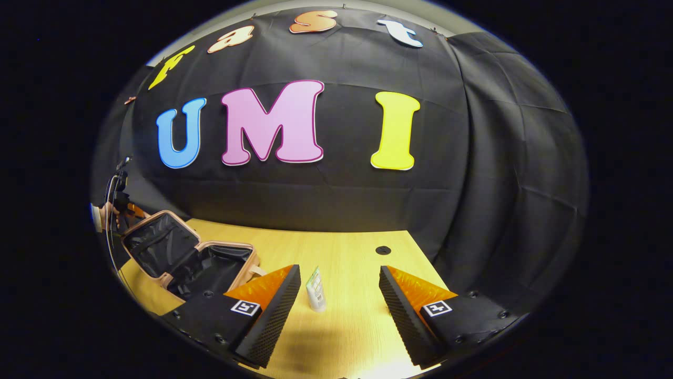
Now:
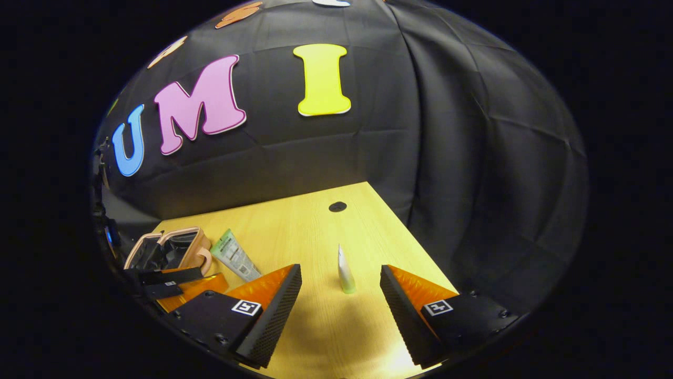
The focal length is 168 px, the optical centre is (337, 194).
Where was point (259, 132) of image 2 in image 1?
[330, 172]
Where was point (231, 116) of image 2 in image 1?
[309, 150]
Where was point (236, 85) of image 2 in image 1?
[318, 118]
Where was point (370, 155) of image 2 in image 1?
[417, 208]
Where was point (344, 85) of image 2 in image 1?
[412, 142]
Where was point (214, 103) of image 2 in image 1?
[293, 131]
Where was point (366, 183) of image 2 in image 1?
[406, 232]
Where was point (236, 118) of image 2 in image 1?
[314, 154]
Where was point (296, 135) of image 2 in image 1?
[363, 183]
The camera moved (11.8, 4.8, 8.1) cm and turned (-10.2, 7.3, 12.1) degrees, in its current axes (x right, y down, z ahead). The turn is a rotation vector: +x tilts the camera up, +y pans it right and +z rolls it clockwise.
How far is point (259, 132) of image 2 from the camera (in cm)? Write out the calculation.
In image 1: (330, 172)
Lens distortion: too large to triangulate
Depth ≈ 43.5 cm
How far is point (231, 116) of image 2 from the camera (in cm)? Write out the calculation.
In image 1: (309, 150)
Lens distortion: too large to triangulate
Depth ≈ 37.1 cm
